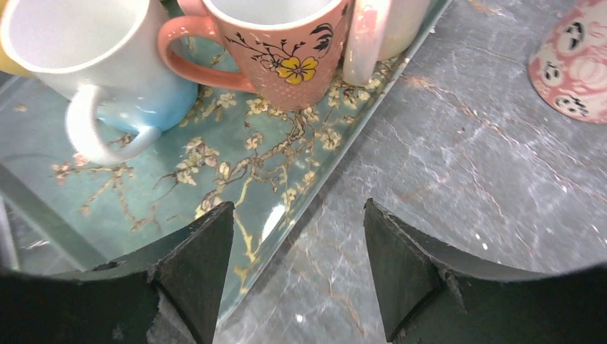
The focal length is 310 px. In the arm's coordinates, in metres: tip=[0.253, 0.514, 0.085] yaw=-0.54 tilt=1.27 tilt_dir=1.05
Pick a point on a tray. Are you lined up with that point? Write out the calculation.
Tray: pixel (236, 165)
Where the gripper would land if it went straight down: (305, 235)
Offset right in the picture ≈ -0.052 m
Offset up in the picture ≈ 0.052 m
Picture right, in the arm's axes = (cos(yaw), sin(yaw)) = (cos(-0.54), sin(-0.54)) = (0.858, -0.514)
Picture up, in the arm's axes = (-sin(yaw), cos(yaw)) = (0.514, 0.858)
Move = offset right × picture right + offset up × picture up = -0.052 × (0.858, -0.514) + 0.052 × (0.514, 0.858) = (-0.018, 0.071) m
Goal = tip + move = (0.253, 0.514) + (-0.018, 0.071) = (0.235, 0.585) m
Distance to move = √((-0.018)² + 0.071²) = 0.073 m
Lined up (within 0.02 m)? 0.073 ≥ 0.02, so no
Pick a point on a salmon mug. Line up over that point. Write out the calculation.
Salmon mug: pixel (287, 49)
Where the gripper would land if it went straight down: (305, 235)
Offset right in the picture ≈ -0.005 m
Offset up in the picture ≈ 0.076 m
Picture right, in the arm's axes = (cos(yaw), sin(yaw)) = (cos(-0.54), sin(-0.54)) = (0.858, -0.514)
Picture up, in the arm's axes = (-sin(yaw), cos(yaw)) = (0.514, 0.858)
Move = offset right × picture right + offset up × picture up = -0.005 × (0.858, -0.514) + 0.076 × (0.514, 0.858) = (0.035, 0.068) m
Goal = tip + move = (0.253, 0.514) + (0.035, 0.068) = (0.288, 0.582) m
Distance to move = √(0.035² + 0.068²) = 0.076 m
Already lined up (within 0.02 m)? 0.076 ≥ 0.02, so no
